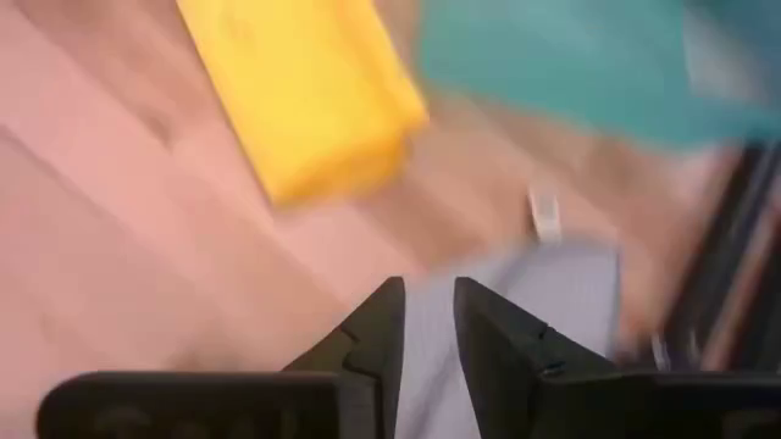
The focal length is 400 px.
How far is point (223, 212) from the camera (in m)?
0.203
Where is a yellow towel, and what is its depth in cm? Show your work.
Pixel: (321, 98)
Opposite edges: (228, 115), (390, 41)
Span in the image = sqrt((390 - 228)^2 + (115 - 41)^2) = 178 px
True span: about 10.5 cm
Depth = focal length * true span / span in the image = 400 * 10.5 / 178 = 23.6 cm
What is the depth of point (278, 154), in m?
0.206
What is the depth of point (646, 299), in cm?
25.4
